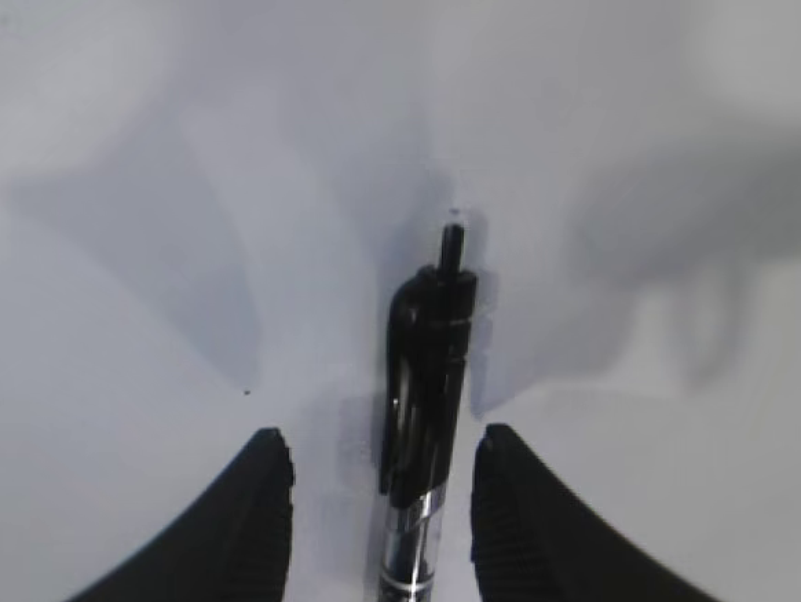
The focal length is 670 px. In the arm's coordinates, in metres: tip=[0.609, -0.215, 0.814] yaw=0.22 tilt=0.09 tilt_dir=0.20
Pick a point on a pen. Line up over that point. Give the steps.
Pen: at (432, 306)
Where the gripper would land: (369, 395)
Offset right in the image ≈ 0.011 m
Offset up in the image ≈ 0.022 m
Image right, in the arm's axes = (cos(yaw), sin(yaw)) = (cos(0.22), sin(0.22)) = (0.976, 0.218)
Image up, in the arm's axes = (-sin(yaw), cos(yaw)) = (-0.218, 0.976)
Move = offset right * image right + offset up * image up = 0.011 * (0.976, 0.218) + 0.022 * (-0.218, 0.976) = (0.006, 0.024) m
Goal = tip + move = (0.609, -0.215) + (0.006, 0.024) = (0.615, -0.191) m
Length of the move = sqrt(0.006^2 + 0.024^2) = 0.025 m
Lined up to begin with (within 0.02 m)? 0.025 >= 0.02, so no
